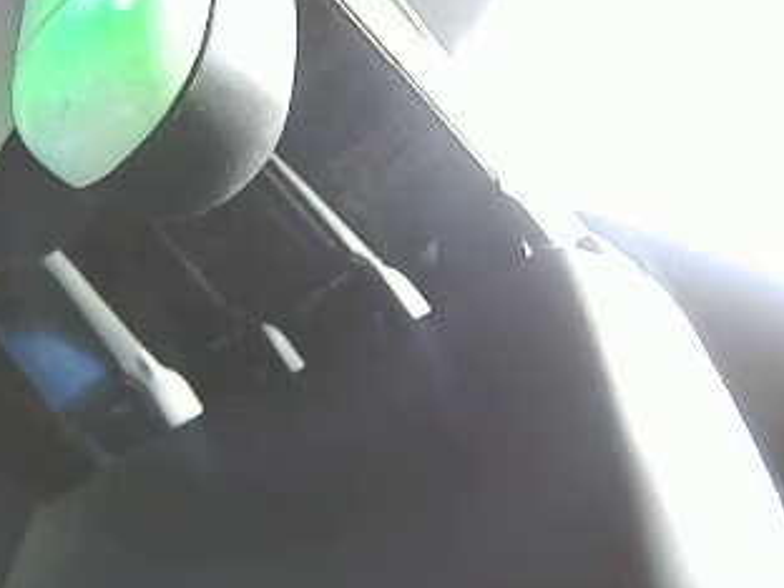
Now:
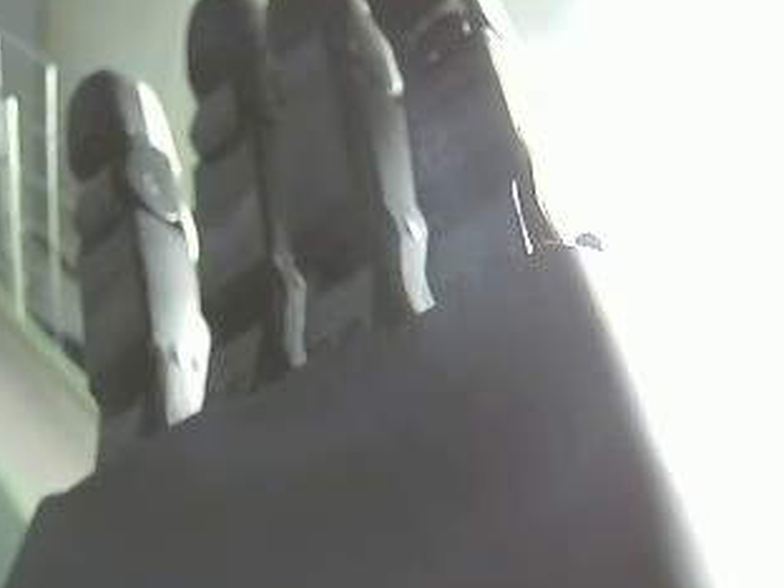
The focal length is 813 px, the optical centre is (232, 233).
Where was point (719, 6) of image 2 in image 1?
out of view
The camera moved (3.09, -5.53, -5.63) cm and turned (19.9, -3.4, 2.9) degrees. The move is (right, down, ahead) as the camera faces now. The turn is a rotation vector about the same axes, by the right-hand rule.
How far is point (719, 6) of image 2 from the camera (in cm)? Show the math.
Same point in image 1: out of view, so can't triangulate
Depth ≈ 34.5 cm
